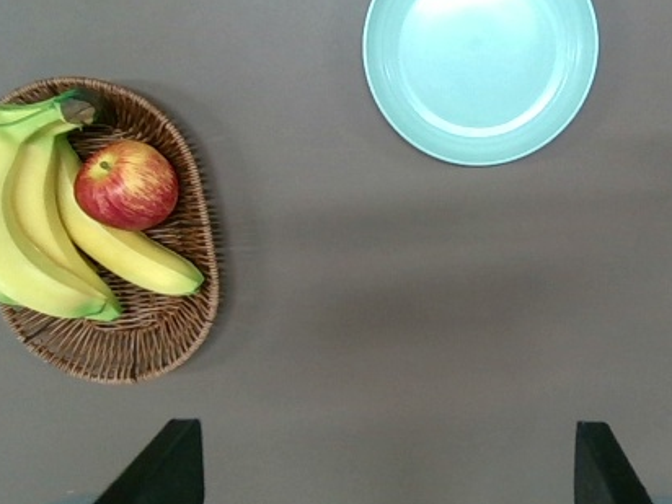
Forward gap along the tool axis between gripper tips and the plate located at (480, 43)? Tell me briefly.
Looks like 399 mm.
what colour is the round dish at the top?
It's a light turquoise.
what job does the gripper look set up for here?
Probably moving fruit from basket to plate
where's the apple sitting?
The apple is in the wicker basket, resting on the bananas.
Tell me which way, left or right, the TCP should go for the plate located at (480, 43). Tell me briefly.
For the plate located at (480, 43), it's right.
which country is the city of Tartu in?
Estonia
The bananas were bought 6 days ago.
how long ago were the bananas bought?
The bananas were bought 6 days ago.
